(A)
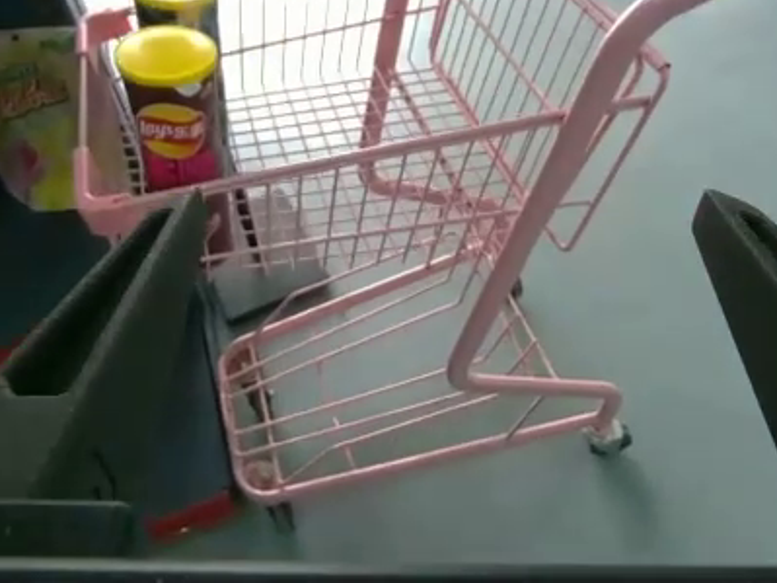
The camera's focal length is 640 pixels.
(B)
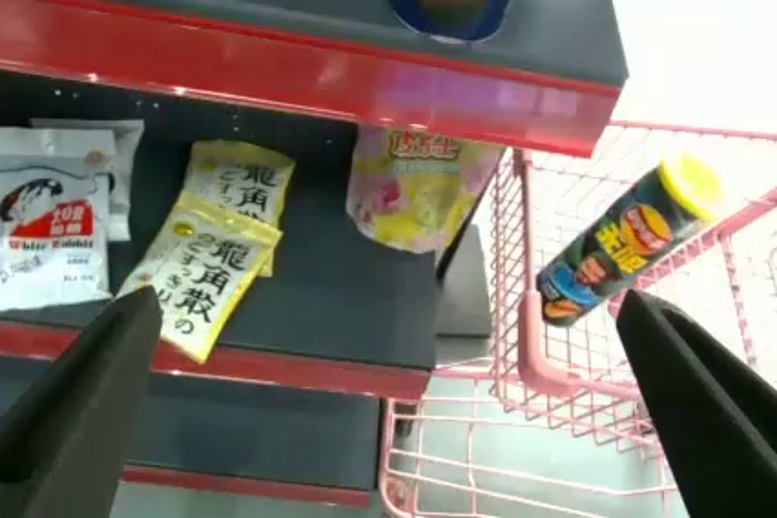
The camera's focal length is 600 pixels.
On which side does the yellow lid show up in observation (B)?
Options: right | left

right

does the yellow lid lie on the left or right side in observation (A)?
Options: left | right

left

